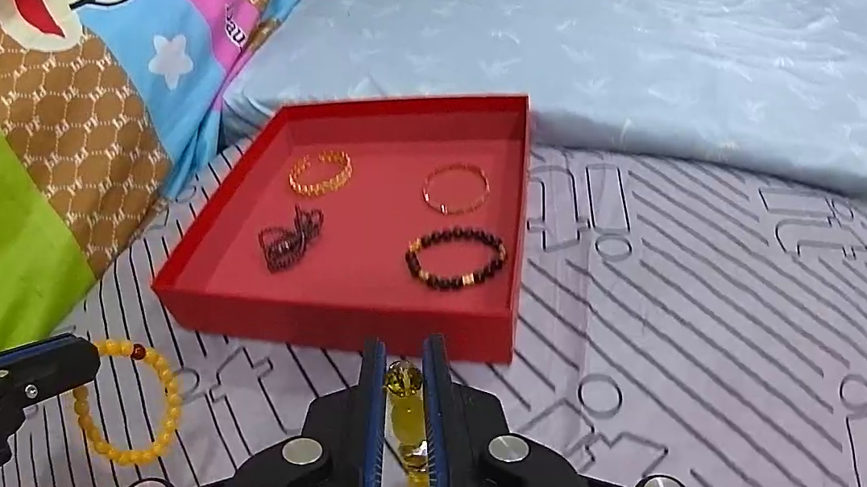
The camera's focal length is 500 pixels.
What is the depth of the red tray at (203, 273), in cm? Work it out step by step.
Real span ≈ 24.8 cm
Edge pixels: (205, 205), (522, 230)
Span in the image = √((522 − 205)² + (230 − 205)²) = 318 px
Depth = focal length × real span ÷ span in the image = 500 × 24.8 ÷ 318 = 39.0 cm
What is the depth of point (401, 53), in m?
0.543
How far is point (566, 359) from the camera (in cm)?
27.4
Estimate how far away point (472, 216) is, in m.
0.380
